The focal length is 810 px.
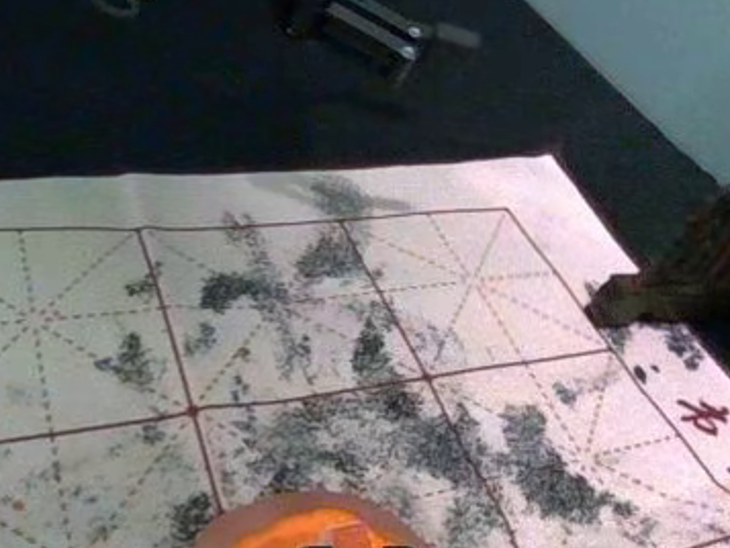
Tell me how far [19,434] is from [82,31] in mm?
275

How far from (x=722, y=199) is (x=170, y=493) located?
25.1cm

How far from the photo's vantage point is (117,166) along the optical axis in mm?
377

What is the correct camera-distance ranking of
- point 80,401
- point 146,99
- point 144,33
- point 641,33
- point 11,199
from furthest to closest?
point 641,33, point 144,33, point 146,99, point 11,199, point 80,401

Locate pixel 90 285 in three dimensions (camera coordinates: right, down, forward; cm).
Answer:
(-11.0, 0.5, 31.8)

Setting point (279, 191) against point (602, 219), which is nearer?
point (279, 191)

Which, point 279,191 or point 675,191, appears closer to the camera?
point 279,191

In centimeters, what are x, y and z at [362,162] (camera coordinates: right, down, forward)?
(-0.2, -5.9, 43.2)

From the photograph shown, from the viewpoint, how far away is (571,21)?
61.5cm

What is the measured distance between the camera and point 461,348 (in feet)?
1.141

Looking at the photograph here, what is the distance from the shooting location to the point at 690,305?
385 mm

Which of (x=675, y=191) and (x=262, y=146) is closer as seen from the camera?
(x=262, y=146)

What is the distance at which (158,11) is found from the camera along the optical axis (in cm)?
49.3

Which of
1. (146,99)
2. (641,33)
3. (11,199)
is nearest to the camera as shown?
(11,199)

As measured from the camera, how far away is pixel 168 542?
250mm

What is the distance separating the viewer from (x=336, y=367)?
322 mm

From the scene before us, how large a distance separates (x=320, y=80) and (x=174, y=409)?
25.9 cm

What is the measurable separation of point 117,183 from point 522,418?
0.683 feet

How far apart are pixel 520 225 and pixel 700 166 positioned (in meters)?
0.167

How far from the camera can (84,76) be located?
0.424 meters

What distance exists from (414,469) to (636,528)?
85 mm

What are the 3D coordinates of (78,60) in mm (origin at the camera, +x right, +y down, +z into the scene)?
(-155, -116, 433)

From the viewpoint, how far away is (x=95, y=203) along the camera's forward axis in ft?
1.164
